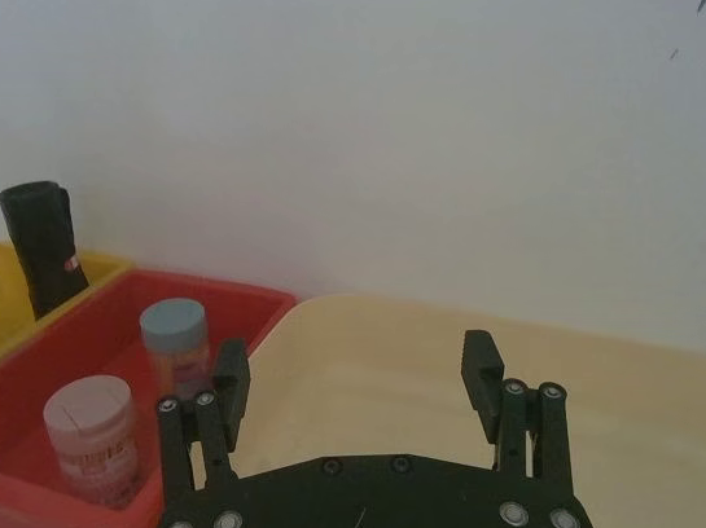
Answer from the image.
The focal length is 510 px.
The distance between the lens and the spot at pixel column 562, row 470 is 13cm.
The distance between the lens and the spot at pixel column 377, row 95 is 38cm.
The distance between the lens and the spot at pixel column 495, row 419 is 15cm.
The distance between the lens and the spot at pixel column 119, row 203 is 49cm.
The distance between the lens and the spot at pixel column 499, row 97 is 35cm.
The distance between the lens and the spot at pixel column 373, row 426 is 40cm.
